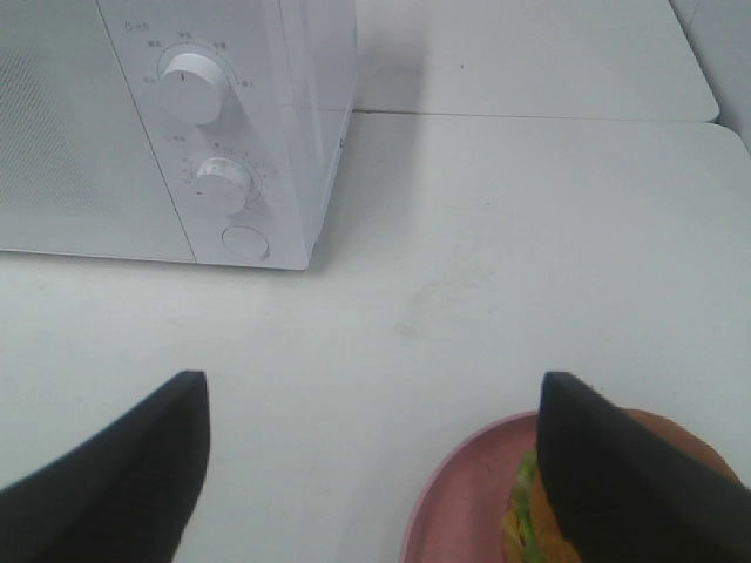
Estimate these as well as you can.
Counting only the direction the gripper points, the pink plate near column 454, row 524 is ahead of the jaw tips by 161 mm.
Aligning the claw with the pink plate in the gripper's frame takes 48 mm right and 192 mm down.
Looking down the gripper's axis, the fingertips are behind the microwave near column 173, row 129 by 284 mm.
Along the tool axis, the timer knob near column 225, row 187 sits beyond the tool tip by 279 mm.
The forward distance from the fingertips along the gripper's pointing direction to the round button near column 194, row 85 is 247 mm.
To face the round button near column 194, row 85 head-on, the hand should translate 98 mm left and 45 mm up.
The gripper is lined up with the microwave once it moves 125 mm left and 15 mm up.
